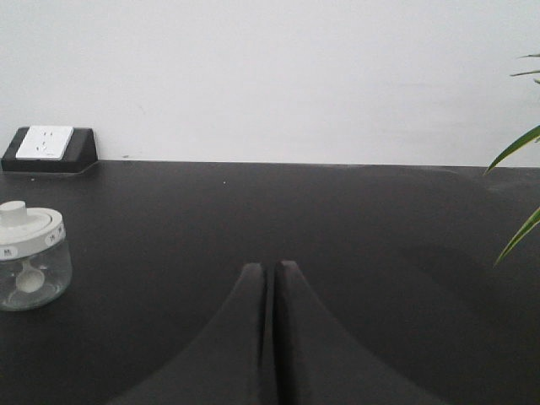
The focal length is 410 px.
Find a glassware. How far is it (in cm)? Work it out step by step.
Pixel: (29, 257)
Endpoints: (36, 207), (36, 307)
Apparent span = 307 - 207 = 100 px
Real span ~ 9.9 cm
Distance = focal length * real span / apparent span = 410 * 9.9 / 100 = 40.6 cm
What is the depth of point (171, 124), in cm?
84.8
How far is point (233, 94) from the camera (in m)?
0.825
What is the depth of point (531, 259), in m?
0.519
